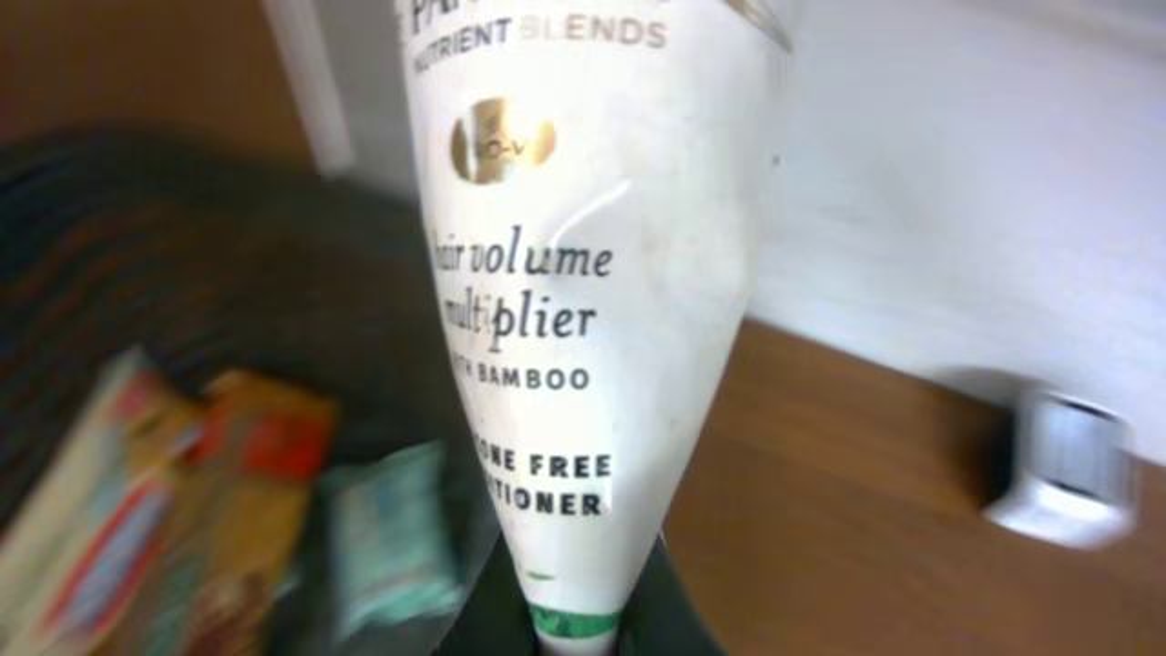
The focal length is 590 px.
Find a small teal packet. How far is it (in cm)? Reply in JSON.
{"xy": [398, 585], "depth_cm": 40.3}
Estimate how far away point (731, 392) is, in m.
0.61
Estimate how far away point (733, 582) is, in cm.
51.1
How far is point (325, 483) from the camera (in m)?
0.44
